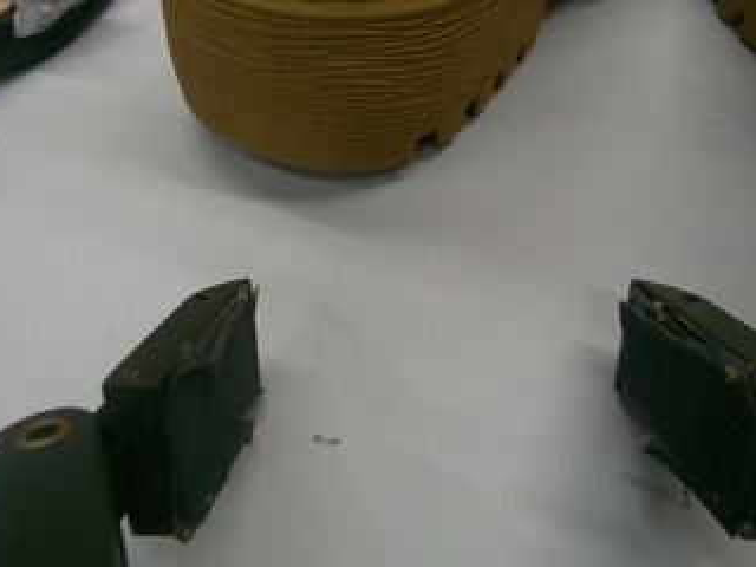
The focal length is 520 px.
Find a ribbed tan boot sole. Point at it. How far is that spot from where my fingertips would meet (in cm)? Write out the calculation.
Where the fingertips would meet: pixel (434, 312), depth ≈ 11.2 cm
Ribbed tan boot sole: pixel (327, 81), depth ≈ 11.5 cm
Forward = object depth - fingertip depth = 11.5 - 11.2 = 0.3 cm
Right of the fingertips ≈ -2.4 cm
Down from the fingertips ≈ -5.2 cm
Total distance = √(forward² + right² + down²) = √(0.3² + (-2.4)² + (-5.2)²) = 5.7 cm
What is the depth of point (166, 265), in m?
0.124
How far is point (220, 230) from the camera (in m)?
0.130
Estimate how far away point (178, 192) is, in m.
0.138
